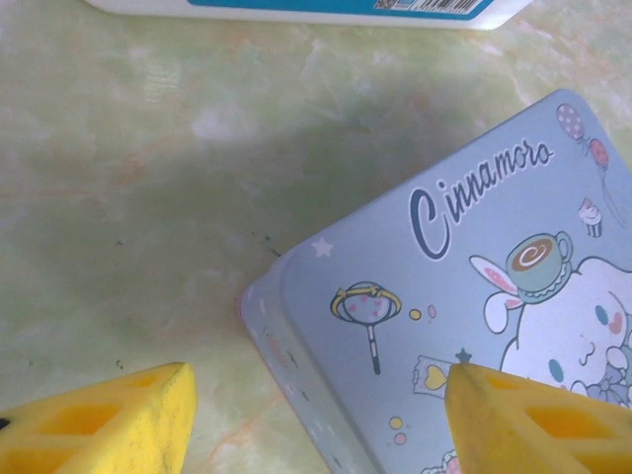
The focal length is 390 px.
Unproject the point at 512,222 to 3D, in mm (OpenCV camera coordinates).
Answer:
(71, -5, 140)

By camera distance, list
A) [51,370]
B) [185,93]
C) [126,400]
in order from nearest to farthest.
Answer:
[126,400]
[51,370]
[185,93]

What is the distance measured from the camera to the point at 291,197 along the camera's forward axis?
19.4 cm

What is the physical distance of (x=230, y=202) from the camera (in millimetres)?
182

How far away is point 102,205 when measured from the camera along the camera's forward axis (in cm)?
16.1

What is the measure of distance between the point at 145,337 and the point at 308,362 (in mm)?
84

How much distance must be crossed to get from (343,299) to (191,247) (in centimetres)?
8.9

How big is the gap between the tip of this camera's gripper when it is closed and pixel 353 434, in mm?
26

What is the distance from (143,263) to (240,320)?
0.048 meters

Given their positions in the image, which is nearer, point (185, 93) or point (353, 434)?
point (353, 434)

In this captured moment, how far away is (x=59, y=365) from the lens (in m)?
0.143

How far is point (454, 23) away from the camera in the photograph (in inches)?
9.86

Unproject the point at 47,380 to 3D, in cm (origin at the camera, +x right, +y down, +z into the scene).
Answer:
(-9.8, 5.3, 14.0)

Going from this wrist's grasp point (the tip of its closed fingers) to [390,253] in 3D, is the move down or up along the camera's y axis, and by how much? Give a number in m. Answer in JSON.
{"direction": "up", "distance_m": 0.025}

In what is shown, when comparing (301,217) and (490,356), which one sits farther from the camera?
(301,217)

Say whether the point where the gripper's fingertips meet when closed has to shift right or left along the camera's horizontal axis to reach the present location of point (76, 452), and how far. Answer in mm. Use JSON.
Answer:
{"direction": "left", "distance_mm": 37}

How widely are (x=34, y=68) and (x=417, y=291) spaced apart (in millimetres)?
181

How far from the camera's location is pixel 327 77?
8.67 inches

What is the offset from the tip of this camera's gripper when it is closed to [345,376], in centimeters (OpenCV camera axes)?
(0.7, 0.8, 0.8)

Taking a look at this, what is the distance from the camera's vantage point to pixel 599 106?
1.040 feet

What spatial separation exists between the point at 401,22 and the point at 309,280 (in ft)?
0.657

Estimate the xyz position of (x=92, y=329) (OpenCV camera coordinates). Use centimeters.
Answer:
(-8.7, 3.6, 14.9)

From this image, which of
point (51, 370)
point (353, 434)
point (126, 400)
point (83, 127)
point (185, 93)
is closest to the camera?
point (126, 400)

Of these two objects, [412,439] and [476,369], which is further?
[412,439]

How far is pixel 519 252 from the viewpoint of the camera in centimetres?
13.8

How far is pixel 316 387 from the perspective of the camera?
111 mm

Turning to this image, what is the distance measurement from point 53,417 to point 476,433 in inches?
3.15
